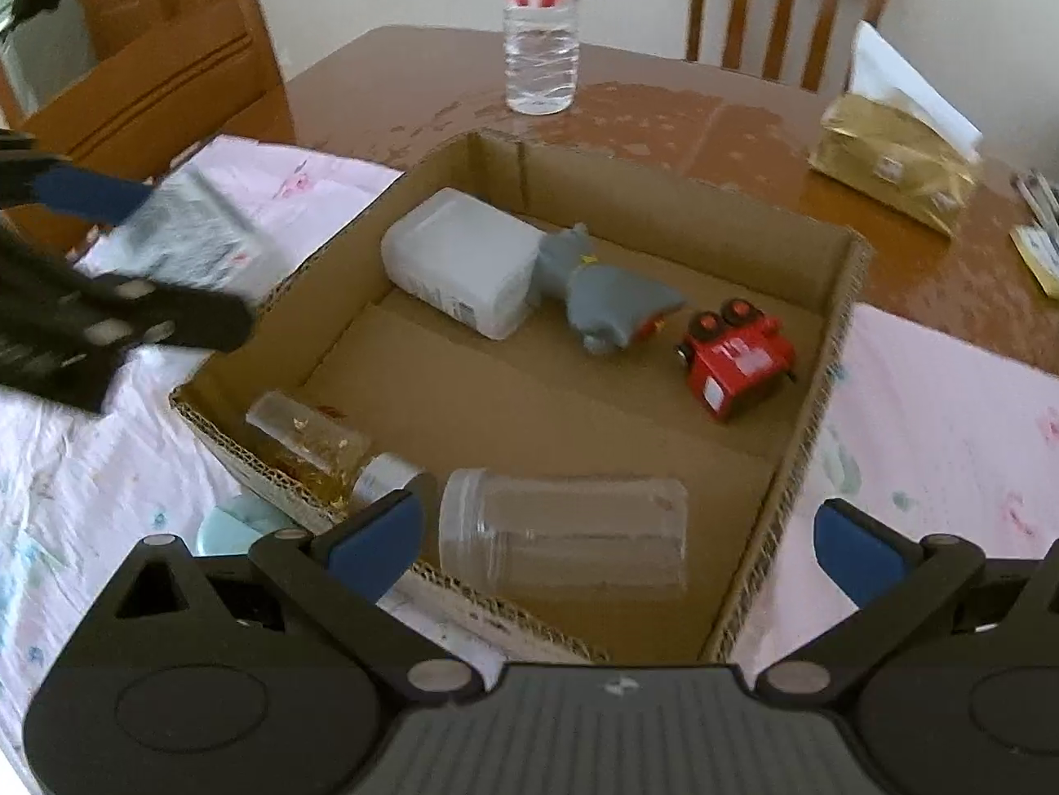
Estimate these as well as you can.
Horizontally speaking, is the tissue pack between the grey toy animal and the left edge of the image?
=> no
If the tissue pack were pushed directly away from the red toy vehicle, would it move to the left or right in the image?
=> right
If the camera fired its flash, would the tissue pack catch more of that light than the red toy vehicle?
=> no
